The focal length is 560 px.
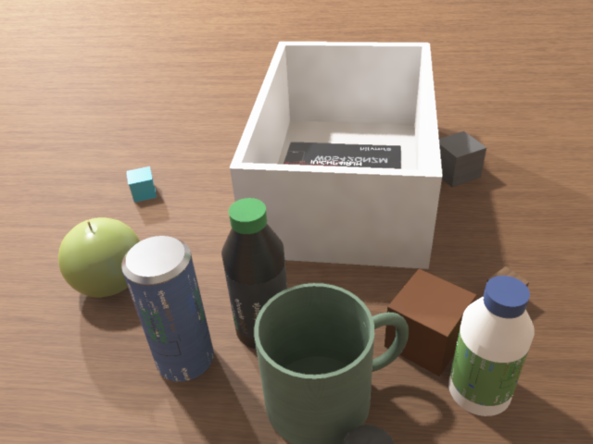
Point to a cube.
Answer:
[141, 184]

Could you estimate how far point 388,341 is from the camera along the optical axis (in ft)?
1.682

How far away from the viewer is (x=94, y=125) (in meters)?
0.861

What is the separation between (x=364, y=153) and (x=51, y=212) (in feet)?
1.290

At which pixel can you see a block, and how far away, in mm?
[460, 158], 675 mm

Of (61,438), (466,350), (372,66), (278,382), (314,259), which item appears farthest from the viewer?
(372,66)

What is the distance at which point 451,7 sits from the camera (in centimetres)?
115.8

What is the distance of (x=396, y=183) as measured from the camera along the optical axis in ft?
1.737

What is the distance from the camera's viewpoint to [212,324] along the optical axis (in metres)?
0.552

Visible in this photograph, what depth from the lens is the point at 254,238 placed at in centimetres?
45.3

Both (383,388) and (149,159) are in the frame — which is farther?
(149,159)

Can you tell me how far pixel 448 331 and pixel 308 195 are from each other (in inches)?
7.33

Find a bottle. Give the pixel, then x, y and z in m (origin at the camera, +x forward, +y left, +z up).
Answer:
[492,348], at (0.410, -0.142, -0.092)

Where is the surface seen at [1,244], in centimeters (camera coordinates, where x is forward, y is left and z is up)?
(65.9, 34.5, -2.6)

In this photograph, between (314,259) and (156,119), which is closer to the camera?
(314,259)

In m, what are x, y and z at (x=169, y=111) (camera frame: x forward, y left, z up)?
(0.883, 0.199, 0.173)

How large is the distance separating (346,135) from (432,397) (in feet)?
1.381

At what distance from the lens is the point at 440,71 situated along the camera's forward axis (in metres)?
0.941

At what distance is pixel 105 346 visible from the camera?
53.8cm

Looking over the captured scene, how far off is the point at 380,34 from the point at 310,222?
627 mm
